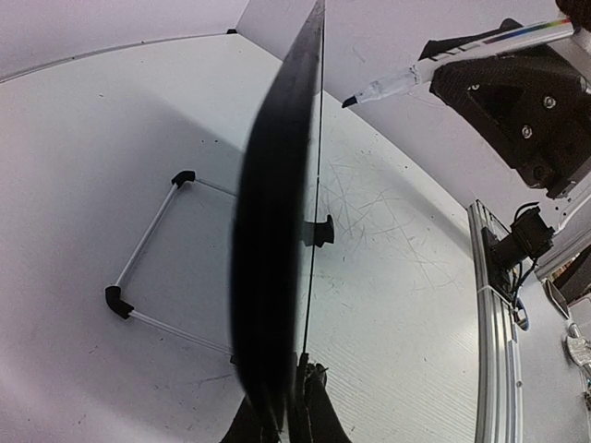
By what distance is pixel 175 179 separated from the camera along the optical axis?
0.30 metres

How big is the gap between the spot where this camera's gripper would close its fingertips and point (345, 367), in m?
0.19

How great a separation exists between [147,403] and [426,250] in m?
0.42

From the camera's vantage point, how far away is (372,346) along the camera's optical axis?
285 millimetres

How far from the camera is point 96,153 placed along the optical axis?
269 mm

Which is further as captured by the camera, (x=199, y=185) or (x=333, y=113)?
(x=333, y=113)

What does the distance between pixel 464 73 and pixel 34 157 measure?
1.107 ft

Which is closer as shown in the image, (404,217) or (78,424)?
(78,424)

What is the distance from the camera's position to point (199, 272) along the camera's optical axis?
25.0 centimetres

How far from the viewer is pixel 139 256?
231mm

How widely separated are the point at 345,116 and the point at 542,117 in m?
0.54

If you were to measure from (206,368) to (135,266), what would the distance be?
95mm

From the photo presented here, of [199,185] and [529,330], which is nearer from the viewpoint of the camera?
[199,185]

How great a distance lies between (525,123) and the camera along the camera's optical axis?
0.416ft

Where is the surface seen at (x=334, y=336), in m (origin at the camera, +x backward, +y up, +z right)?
(-0.272, -0.111, 0.043)

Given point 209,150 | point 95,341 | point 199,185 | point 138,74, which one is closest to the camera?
point 95,341

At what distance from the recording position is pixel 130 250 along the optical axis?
0.754ft

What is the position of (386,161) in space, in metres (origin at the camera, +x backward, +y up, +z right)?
(-0.582, 0.104, 0.191)

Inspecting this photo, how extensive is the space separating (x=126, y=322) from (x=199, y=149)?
21.7 centimetres

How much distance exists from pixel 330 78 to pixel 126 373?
2.329 feet

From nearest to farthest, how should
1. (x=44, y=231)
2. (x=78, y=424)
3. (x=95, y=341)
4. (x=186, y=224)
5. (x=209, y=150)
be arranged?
1. (x=78, y=424)
2. (x=95, y=341)
3. (x=44, y=231)
4. (x=186, y=224)
5. (x=209, y=150)

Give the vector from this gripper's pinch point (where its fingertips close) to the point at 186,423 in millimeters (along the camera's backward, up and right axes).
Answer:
(-75, -84, -67)

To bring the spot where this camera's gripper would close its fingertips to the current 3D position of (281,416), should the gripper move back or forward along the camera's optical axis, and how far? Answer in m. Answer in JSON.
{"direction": "back", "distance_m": 0.030}

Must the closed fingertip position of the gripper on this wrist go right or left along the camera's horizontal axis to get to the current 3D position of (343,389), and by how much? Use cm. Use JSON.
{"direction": "right", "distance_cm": 4.7}

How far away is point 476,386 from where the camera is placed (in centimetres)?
31.5

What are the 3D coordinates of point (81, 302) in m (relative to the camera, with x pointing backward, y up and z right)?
(-0.183, -0.061, -0.145)

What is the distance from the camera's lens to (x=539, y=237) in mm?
453
